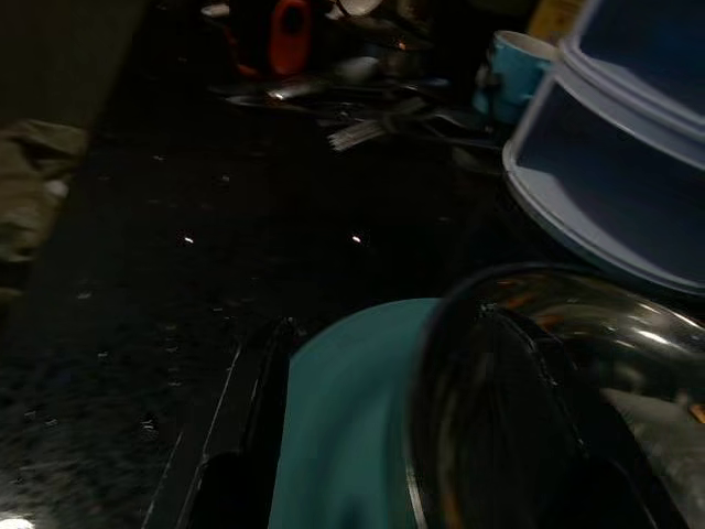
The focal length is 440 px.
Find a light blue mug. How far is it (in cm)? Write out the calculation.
Location: (520, 57)
Opposite edges: (493, 117), (529, 36)
Apparent size = √((529 - 493)² + (117 - 36)²) = 89 px
Physical size ≈ 10.1 cm
Depth = focal length · physical size / apparent size = 440 · 10.1 / 89 = 49.9 cm
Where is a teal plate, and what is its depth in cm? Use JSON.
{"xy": [346, 374], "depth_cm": 20.7}
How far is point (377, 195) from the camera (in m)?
0.38
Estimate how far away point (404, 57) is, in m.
0.55
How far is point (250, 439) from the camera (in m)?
0.07
